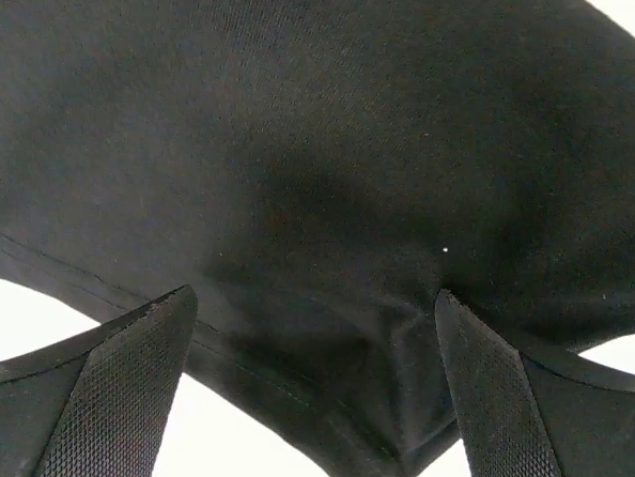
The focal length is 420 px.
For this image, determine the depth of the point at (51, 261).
18.4 cm

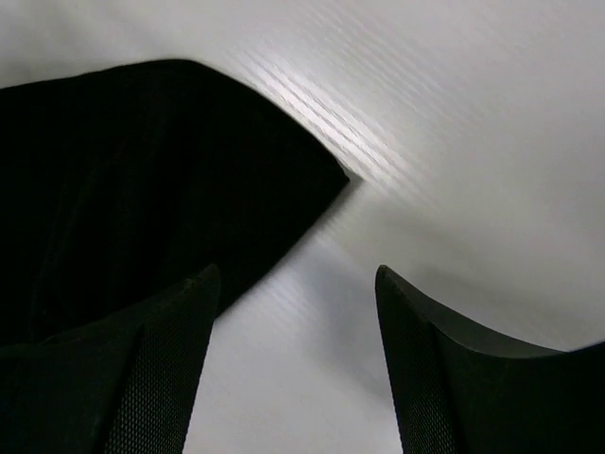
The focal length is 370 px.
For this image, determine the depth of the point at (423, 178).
16.5 cm

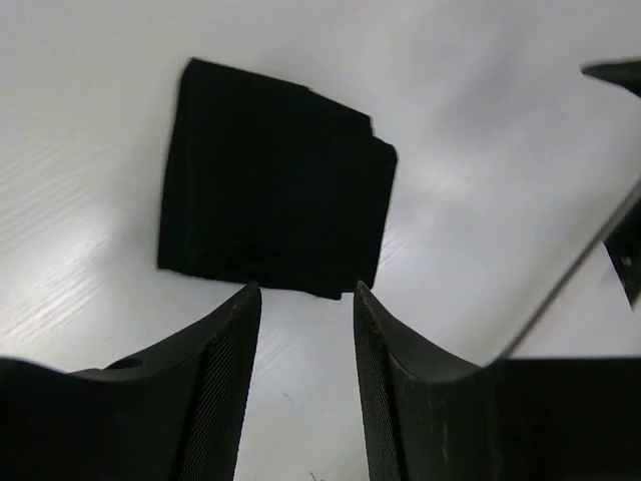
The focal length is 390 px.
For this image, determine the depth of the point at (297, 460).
36.4 cm

